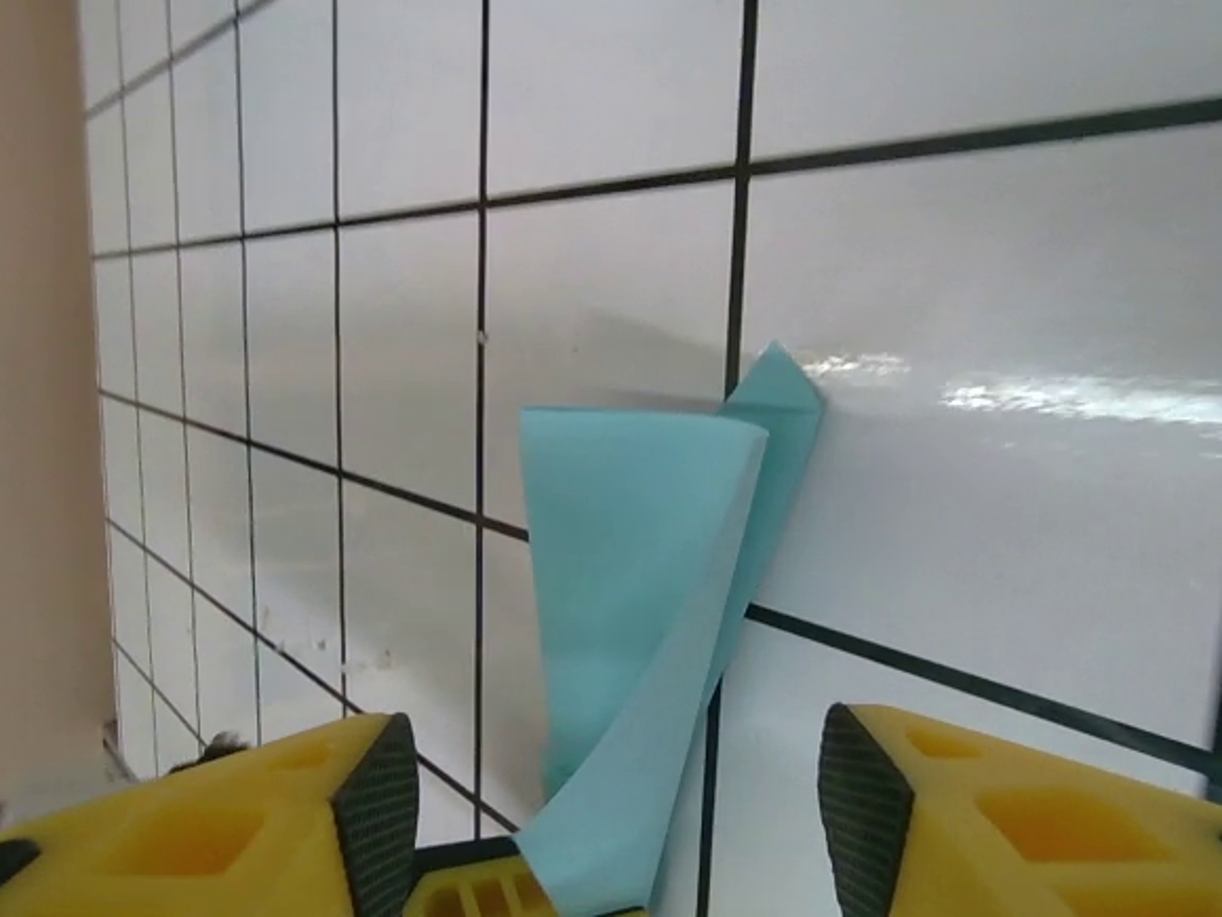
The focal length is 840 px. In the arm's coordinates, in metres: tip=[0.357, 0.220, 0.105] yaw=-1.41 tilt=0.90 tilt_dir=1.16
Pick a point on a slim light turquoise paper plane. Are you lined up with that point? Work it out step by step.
Slim light turquoise paper plane: pixel (654, 509)
Going straight down, the gripper lands at: (973, 613)
Gap right in the image ≈ -0.072 m
Gap up in the image ≈ 0.016 m
Image right, in the arm's axes = (cos(yaw), sin(yaw)) = (cos(-1.41), sin(-1.41)) = (0.160, -0.987)
Image up, in the arm's axes = (-sin(yaw), cos(yaw)) = (0.987, 0.160)
Move = gap right × image right + gap up × image up = -0.072 × (0.160, -0.987) + 0.016 × (0.987, 0.160) = (0.004, 0.074) m
New position = tip + move = (0.357, 0.220) + (0.004, 0.074) = (0.361, 0.294) m
Distance to move = √(0.004² + 0.074²) = 0.074 m
Lined up (within 0.02 m)? 0.074 ≥ 0.02, so no
